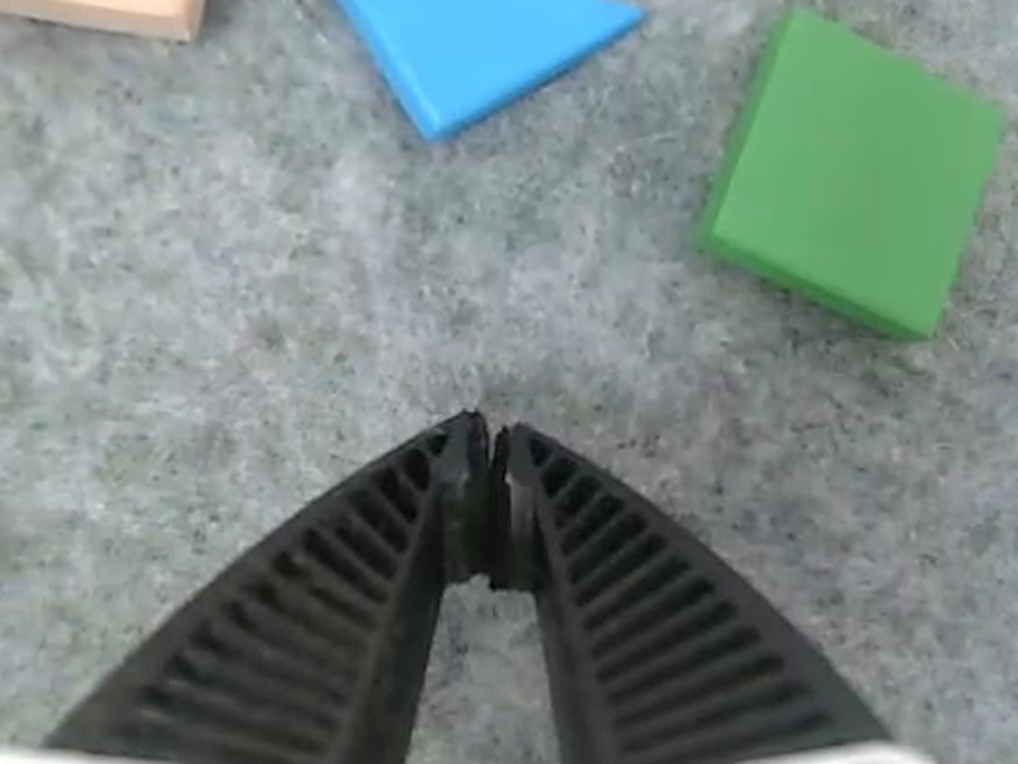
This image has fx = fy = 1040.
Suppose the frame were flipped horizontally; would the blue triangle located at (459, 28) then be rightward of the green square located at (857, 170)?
Yes

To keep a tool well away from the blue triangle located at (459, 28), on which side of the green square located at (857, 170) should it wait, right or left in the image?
Right

